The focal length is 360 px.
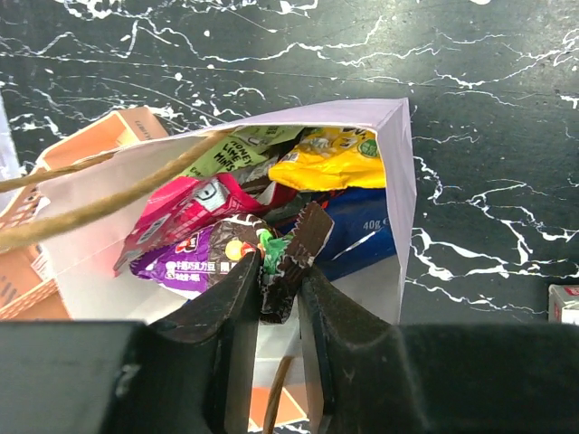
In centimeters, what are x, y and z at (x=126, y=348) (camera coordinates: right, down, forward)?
(-1.5, 1.2, 3.4)

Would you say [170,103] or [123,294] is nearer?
[123,294]

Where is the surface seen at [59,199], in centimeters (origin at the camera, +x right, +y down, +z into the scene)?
(-10.0, -0.9, 15.7)

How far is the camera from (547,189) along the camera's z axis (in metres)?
0.260

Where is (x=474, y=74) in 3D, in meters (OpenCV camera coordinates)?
(0.136, -0.103, 0.250)

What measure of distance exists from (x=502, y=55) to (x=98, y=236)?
0.915 feet

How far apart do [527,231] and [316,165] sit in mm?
210

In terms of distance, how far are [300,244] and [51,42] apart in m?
0.393

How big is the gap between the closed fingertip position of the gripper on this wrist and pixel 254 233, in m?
0.018

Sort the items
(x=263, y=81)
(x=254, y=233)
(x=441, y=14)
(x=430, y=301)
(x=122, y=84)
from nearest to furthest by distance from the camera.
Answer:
(x=254, y=233) < (x=441, y=14) < (x=263, y=81) < (x=430, y=301) < (x=122, y=84)

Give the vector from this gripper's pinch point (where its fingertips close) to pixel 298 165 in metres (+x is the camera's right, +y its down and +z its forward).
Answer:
(0.010, -0.045, 0.020)

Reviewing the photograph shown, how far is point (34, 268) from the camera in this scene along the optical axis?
0.495 metres

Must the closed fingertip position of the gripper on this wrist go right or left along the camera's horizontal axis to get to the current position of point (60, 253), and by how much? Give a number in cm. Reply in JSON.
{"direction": "left", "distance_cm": 10.2}

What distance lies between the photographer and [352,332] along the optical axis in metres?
0.072

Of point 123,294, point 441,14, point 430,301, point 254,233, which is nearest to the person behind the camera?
point 254,233

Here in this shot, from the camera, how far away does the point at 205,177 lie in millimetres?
158

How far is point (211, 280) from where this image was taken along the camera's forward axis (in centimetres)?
16.2

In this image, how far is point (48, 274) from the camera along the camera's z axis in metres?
0.489

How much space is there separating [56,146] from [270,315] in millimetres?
277

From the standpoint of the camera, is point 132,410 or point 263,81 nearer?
point 132,410

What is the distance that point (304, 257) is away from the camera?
5.12 inches

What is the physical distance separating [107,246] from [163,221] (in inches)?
1.66

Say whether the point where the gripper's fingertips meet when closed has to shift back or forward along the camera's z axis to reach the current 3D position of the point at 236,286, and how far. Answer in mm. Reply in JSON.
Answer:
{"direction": "back", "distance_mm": 44}

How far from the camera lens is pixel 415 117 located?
27.3 centimetres

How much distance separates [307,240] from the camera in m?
0.133
